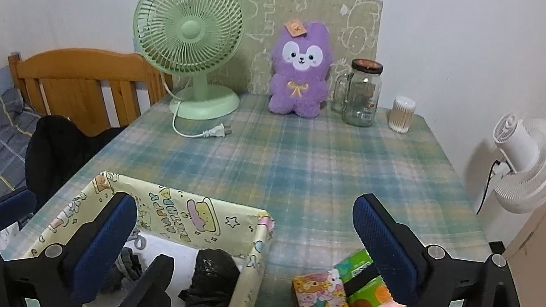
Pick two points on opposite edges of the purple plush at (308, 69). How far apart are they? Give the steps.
Physical size: about 12.3 cm
Edge pixels: (274, 67), (328, 71)
Size in the image = sqrt((328 - 274)^2 + (71 - 67)^2) = 54 px
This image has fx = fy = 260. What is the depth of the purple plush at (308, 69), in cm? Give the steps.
Distance from the camera = focal length * physical size / size in the image = 260 * 12.3 / 54 = 59.2 cm
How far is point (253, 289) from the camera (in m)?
0.175
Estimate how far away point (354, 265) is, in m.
0.232
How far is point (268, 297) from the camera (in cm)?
23.6
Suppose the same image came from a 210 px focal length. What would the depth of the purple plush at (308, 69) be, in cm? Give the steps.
Distance from the camera = focal length * physical size / size in the image = 210 * 12.3 / 54 = 47.8 cm
